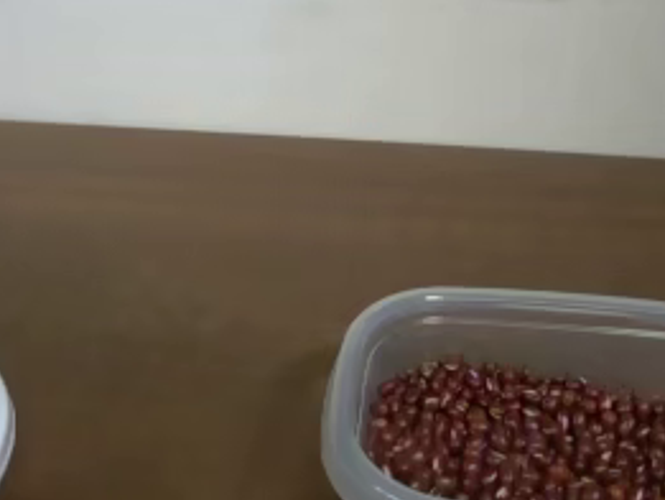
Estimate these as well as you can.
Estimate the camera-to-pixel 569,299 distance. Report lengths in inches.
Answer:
Somewhere near 12.3 in.
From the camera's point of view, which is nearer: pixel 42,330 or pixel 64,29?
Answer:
That would be pixel 42,330.
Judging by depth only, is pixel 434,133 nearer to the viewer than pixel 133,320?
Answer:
No
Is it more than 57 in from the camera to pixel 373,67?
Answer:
No
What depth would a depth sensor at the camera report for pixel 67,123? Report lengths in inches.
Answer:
The camera is 25.6 in from pixel 67,123.
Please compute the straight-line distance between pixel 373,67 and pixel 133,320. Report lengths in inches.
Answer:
~10.7 in
